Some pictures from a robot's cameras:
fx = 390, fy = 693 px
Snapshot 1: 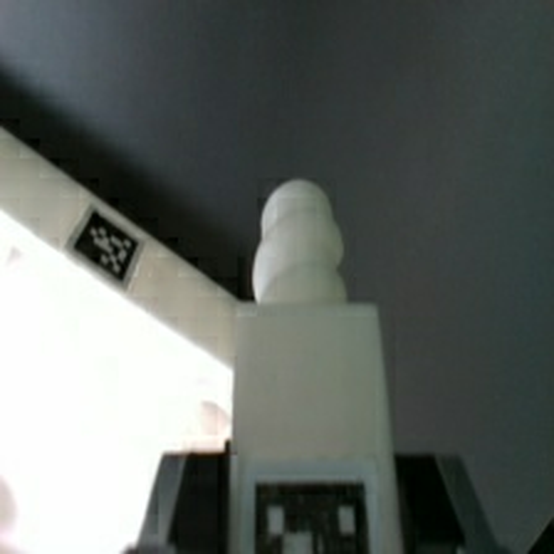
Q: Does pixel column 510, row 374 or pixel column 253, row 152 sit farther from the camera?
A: Pixel column 510, row 374.
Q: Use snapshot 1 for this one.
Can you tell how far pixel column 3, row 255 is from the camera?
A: 0.177 m.
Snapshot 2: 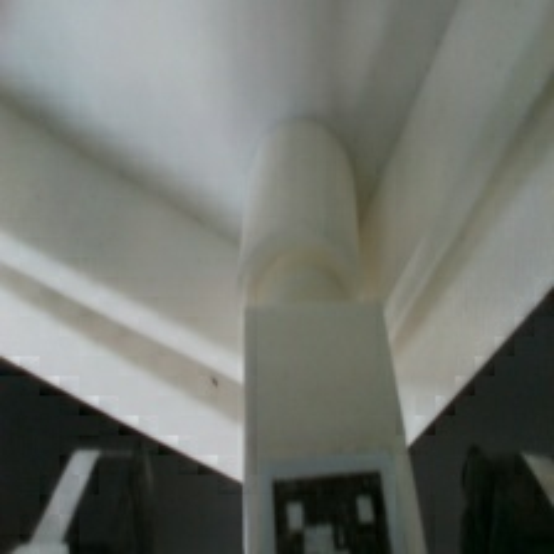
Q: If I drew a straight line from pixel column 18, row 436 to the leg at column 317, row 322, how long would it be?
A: 0.185 m.
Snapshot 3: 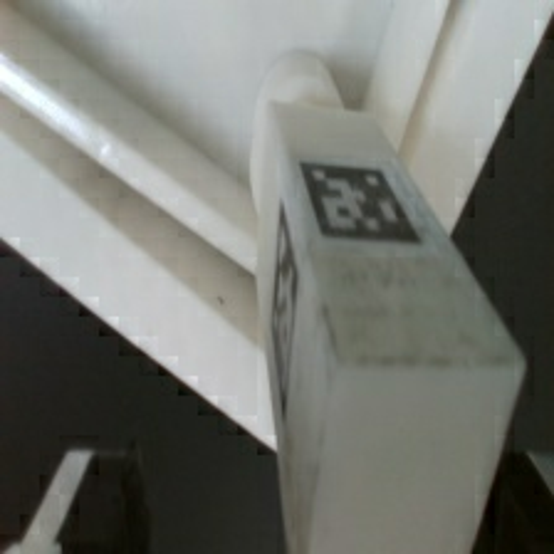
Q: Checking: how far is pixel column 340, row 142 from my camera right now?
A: 0.095 m.
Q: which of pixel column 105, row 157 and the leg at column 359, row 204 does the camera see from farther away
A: Pixel column 105, row 157.
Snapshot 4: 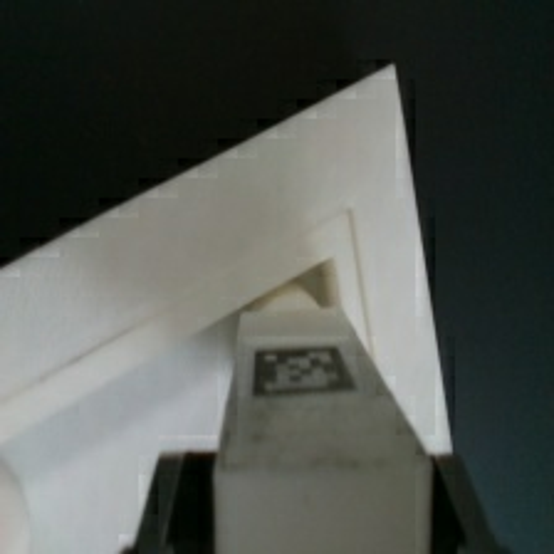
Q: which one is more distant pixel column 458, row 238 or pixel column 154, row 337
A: Pixel column 458, row 238.
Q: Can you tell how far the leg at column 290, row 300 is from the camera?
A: 0.130 m.
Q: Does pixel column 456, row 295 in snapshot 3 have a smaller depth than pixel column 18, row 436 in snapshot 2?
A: Yes.
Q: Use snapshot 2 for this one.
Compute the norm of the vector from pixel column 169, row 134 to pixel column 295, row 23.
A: 0.041 m.
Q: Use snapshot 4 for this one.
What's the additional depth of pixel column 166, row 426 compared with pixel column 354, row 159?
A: 0.021 m.
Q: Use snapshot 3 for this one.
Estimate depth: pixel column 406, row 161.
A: 0.122 m.
